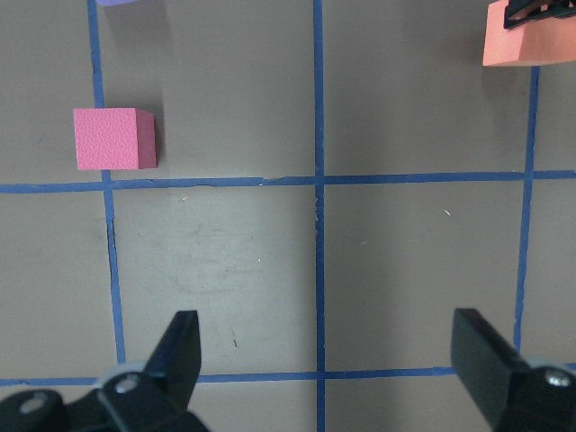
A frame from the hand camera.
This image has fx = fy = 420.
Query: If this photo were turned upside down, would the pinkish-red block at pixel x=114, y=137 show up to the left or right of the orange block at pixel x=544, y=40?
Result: Right.
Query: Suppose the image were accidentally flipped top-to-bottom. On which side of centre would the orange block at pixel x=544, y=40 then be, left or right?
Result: Right.
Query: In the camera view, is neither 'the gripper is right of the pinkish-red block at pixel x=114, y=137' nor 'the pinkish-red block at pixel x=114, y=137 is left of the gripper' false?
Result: Yes.
